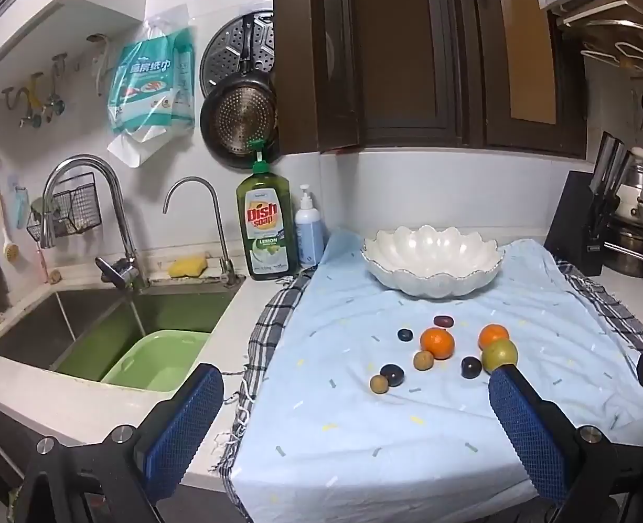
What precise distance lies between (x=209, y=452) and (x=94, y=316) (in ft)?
1.902

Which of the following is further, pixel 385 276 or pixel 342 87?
pixel 342 87

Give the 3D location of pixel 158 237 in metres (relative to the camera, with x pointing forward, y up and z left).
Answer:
(0.821, 0.069, 0.459)

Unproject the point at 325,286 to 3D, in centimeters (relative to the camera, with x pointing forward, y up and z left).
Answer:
(63.3, -5.0, -0.9)

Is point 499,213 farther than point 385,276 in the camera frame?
Yes

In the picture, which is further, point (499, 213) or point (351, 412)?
point (499, 213)

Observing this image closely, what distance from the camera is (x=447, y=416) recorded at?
298 millimetres

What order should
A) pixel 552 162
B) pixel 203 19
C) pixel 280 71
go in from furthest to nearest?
pixel 552 162
pixel 203 19
pixel 280 71

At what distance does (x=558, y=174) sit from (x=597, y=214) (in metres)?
0.215

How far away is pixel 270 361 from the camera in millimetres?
436

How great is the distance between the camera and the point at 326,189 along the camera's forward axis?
0.739 m

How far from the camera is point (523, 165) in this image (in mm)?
666

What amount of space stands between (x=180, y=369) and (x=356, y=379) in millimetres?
551

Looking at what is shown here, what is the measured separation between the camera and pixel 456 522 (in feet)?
0.907

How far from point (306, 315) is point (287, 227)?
0.728 feet

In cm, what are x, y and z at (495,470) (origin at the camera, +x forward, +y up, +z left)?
(23.2, -20.5, -16.6)

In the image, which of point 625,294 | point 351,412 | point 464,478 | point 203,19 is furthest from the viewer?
point 203,19

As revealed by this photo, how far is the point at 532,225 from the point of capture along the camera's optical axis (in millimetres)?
721

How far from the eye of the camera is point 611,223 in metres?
0.554

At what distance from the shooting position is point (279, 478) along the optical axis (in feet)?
0.855

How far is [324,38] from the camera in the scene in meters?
0.421

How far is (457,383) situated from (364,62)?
0.800 metres
